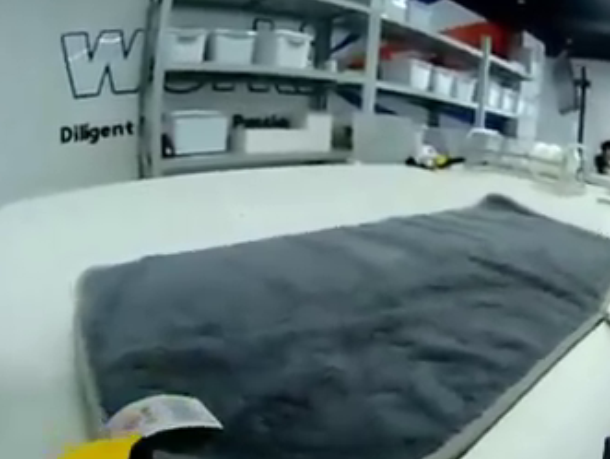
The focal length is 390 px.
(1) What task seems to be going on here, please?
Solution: It looks like a piece of cloth is being handled on the table, perhaps to spread it out or fold it.
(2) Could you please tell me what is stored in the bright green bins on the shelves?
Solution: The bins are mostly white, not bright green.
(3) How far is the towel at (349, 329) to the spot at (312, 89) (meters)? No need to be exact.
Solution: 3.19
(4) Is the spot at (312, 89) farther from the camera than the spot at (161, 417), or is it the other way around?
Solution: spot at (312, 89)
(5) Please report the distance between the lens and the towel at (349, 329). [meters] No need to be exact.
Solution: 0.25
(6) Depth estimate for the point at (150, 271), please. [meters] No need to be exact.
Solution: 0.35
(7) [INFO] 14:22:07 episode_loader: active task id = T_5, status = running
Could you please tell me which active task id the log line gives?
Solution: The active task id in the log line is T_5.
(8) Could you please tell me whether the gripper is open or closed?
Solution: I can't tell whether the gripper is open or closed, as only a small part of what may be the gripper shows at the bottom edge.
